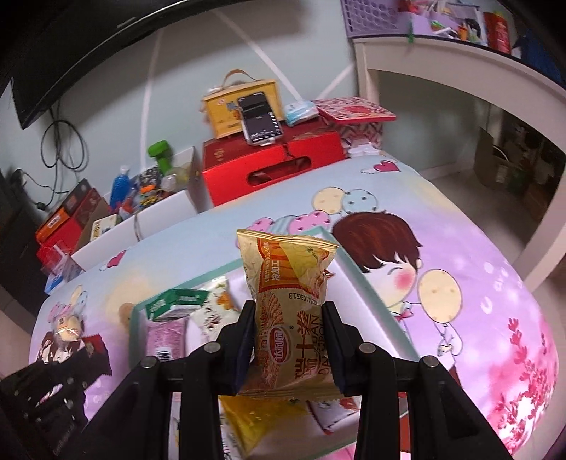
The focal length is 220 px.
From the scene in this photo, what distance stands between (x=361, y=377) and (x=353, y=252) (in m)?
0.215

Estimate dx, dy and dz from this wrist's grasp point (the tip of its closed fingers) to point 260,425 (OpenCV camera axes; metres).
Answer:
(-0.022, 0.103, 0.001)

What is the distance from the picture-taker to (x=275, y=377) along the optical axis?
88 millimetres

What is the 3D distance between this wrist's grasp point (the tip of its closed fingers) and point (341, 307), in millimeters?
119

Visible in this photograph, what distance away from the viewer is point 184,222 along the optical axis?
40.4 cm

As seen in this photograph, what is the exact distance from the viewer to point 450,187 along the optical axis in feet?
3.308

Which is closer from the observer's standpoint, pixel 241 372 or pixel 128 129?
pixel 241 372

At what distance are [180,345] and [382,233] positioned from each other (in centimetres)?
29.0

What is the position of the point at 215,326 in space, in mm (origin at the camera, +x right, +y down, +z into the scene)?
(-76, 83, 216)

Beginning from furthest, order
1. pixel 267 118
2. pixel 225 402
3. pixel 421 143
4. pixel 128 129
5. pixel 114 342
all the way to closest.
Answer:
pixel 421 143 > pixel 128 129 > pixel 267 118 > pixel 114 342 > pixel 225 402

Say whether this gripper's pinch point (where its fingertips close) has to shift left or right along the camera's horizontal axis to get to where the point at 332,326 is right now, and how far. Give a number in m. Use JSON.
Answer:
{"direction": "right", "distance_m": 0.020}

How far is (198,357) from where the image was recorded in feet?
0.231

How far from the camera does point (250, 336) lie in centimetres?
9.5

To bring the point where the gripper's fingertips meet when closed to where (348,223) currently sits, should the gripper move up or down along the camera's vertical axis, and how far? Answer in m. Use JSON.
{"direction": "up", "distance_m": 0.074}

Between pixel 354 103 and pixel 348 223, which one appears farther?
pixel 354 103

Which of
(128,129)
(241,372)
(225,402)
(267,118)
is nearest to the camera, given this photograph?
(241,372)

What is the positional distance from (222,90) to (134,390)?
2.130 ft

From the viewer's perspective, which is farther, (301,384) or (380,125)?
(380,125)

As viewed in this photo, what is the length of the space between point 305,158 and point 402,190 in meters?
0.244

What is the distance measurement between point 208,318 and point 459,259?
32.3cm

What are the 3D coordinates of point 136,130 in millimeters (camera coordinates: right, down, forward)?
(-488, -387, 499)

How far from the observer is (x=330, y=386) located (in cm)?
9.1

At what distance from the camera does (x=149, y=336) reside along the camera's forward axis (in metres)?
0.207

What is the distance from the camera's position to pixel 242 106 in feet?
1.479

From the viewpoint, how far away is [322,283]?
0.123m

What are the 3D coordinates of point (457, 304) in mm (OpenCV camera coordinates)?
(195, 63, 187)

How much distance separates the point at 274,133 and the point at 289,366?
1.563 ft
